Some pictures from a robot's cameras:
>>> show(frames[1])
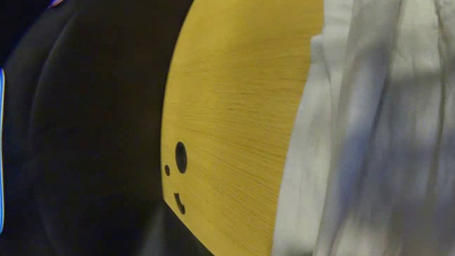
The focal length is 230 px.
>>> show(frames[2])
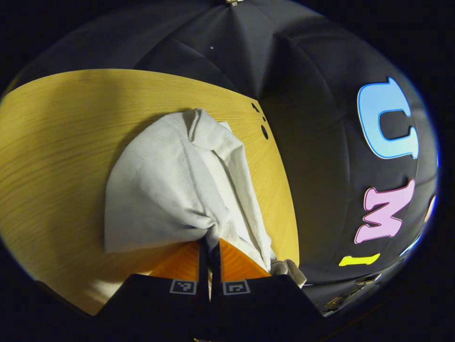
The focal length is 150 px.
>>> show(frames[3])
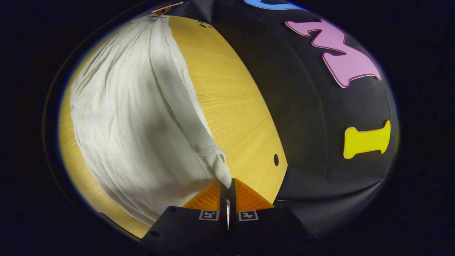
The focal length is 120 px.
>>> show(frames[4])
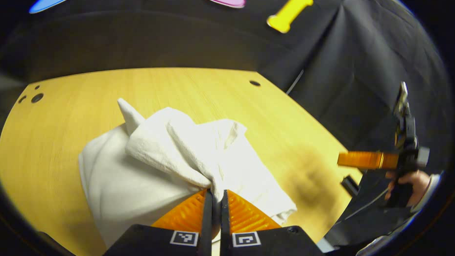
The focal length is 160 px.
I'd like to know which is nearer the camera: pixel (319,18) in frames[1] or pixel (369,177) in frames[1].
Pixel (369,177) in frames[1]
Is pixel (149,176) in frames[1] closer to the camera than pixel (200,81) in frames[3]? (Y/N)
N
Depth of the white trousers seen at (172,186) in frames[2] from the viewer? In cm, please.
About 11.8 centimeters
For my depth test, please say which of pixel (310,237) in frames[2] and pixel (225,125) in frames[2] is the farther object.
Pixel (310,237) in frames[2]
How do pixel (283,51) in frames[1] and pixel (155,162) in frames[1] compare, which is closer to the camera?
Pixel (283,51) in frames[1]
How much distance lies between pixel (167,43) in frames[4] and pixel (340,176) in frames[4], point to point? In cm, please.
About 67.4 centimeters
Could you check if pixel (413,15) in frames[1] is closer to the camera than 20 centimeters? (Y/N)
Y
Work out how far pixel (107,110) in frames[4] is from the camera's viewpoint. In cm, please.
About 28.9 centimeters
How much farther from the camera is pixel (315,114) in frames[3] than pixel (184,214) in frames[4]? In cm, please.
25.9 centimeters
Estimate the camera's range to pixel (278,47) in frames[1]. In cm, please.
About 20.5 centimeters
